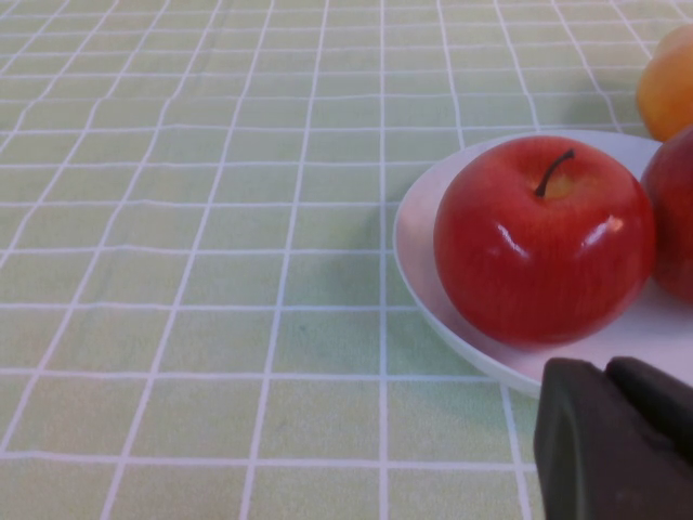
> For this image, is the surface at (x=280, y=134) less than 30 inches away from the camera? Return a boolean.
true
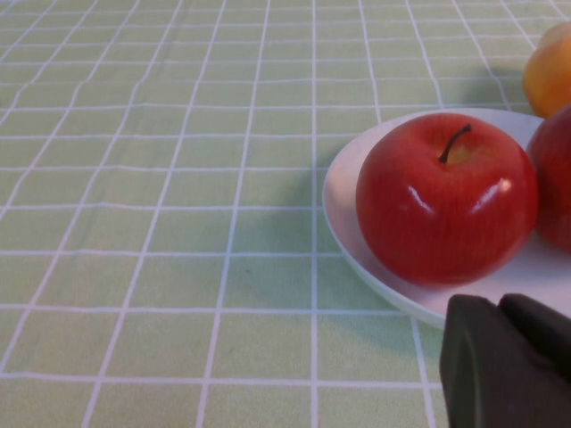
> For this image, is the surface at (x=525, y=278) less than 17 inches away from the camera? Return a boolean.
true
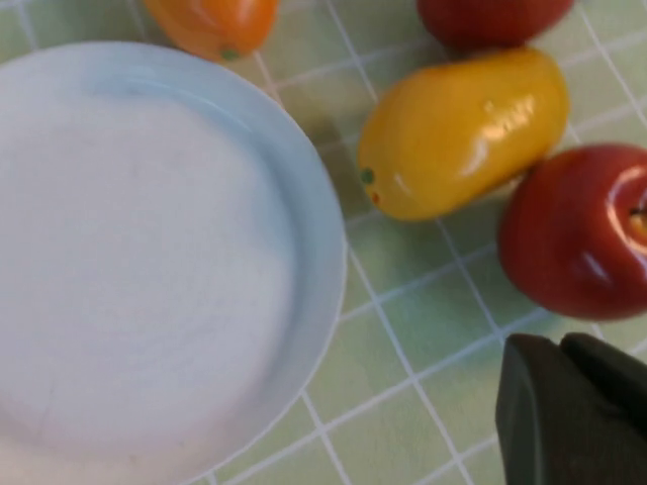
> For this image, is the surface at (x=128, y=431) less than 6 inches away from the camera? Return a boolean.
false
